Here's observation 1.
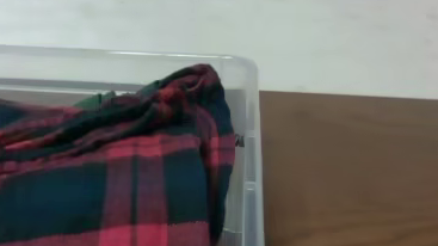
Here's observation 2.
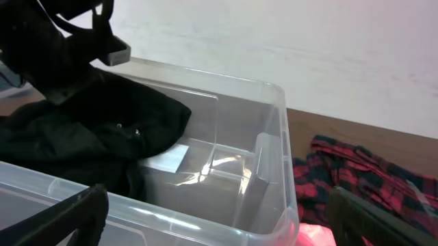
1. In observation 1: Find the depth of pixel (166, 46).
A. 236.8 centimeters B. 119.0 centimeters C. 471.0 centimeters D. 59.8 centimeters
D
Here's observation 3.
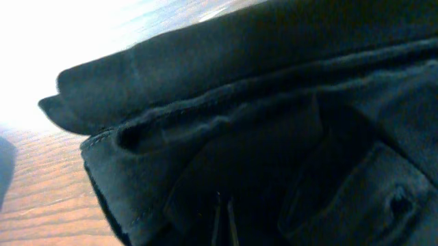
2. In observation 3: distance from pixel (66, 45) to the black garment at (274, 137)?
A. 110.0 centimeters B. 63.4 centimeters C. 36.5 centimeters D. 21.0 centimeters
D
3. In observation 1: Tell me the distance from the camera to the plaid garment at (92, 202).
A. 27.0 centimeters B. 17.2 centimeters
B
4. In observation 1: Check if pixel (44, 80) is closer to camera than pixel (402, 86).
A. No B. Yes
B
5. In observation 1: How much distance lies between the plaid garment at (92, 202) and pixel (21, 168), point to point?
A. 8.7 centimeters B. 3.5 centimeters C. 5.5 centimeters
C
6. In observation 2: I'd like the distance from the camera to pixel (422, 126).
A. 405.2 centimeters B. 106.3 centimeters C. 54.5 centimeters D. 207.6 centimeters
C
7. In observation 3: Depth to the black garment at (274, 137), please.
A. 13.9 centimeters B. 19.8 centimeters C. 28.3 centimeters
A
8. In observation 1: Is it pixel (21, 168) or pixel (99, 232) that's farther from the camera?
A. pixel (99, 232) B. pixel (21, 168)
B
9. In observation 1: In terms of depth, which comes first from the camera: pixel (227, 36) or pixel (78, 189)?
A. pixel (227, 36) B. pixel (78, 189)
B
